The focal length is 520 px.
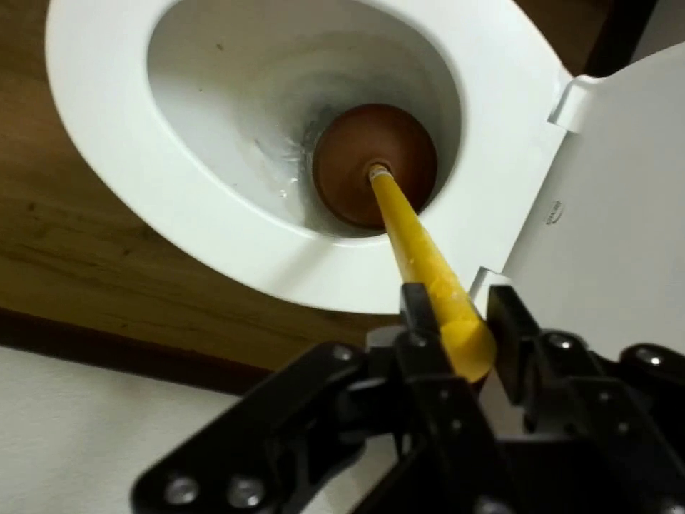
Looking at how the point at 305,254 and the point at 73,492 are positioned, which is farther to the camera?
the point at 73,492

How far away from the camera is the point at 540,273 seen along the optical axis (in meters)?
0.53

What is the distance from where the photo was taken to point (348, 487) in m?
0.78

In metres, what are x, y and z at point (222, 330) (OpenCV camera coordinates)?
(-0.214, 0.133, 0.954)

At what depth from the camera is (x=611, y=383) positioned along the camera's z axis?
100 millimetres

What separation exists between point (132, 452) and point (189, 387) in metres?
0.20

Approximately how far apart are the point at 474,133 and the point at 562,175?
0.10 meters

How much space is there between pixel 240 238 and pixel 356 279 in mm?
121

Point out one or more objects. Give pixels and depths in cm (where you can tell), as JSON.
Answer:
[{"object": "white seat", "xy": [226, 231], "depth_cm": 49.4}, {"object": "plunger", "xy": [409, 240]}, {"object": "lid", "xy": [668, 214], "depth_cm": 43.4}]

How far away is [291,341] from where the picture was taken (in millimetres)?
988

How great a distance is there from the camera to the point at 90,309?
895mm

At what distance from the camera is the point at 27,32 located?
783mm

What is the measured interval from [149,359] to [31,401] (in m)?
0.21

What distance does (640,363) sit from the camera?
4.50 inches

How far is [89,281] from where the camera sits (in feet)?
2.90

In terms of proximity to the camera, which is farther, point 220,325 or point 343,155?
point 220,325

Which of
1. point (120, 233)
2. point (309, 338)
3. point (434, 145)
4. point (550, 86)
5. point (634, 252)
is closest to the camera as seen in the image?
point (634, 252)

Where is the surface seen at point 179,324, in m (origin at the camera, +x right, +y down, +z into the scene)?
(-0.285, 0.119, 0.934)
